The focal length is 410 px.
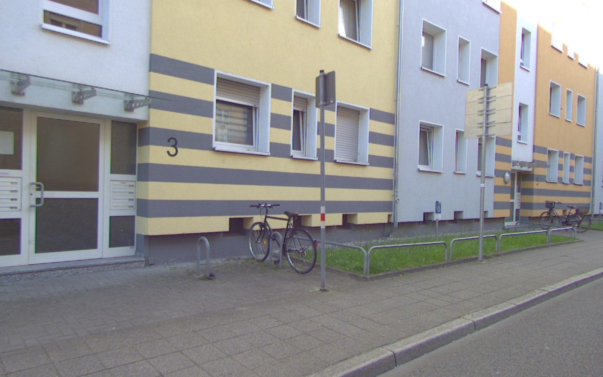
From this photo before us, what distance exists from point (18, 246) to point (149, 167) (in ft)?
6.86

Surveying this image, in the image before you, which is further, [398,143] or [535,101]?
[535,101]

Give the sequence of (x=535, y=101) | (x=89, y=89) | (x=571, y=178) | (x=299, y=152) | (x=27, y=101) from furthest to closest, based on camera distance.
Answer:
(x=571, y=178)
(x=535, y=101)
(x=299, y=152)
(x=89, y=89)
(x=27, y=101)

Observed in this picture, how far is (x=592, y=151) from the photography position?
21.5m

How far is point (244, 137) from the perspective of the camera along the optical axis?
8.20m

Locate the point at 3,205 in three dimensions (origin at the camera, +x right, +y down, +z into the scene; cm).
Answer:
(-406, 22, 542)

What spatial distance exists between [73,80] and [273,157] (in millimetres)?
3793

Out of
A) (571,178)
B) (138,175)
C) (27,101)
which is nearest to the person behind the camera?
(27,101)

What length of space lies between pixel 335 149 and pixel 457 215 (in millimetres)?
6321

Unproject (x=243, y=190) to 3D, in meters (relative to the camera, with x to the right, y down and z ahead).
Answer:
(-1.09, 0.03, 7.71)

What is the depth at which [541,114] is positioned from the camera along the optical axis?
17225mm

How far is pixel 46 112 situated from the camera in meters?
5.76

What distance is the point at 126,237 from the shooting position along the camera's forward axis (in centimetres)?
664

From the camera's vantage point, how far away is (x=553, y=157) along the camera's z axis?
19.0 metres

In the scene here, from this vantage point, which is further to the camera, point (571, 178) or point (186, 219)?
point (571, 178)

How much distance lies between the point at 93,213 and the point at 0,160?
1.40 m

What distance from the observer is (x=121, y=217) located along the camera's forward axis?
653cm

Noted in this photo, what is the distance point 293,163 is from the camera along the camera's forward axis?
339 inches

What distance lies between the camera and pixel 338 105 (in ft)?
32.7

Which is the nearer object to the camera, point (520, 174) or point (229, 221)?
point (229, 221)

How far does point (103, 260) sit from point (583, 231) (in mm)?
16351

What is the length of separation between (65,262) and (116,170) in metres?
1.53

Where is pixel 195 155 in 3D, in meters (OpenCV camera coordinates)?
(-1.82, -0.53, 6.97)
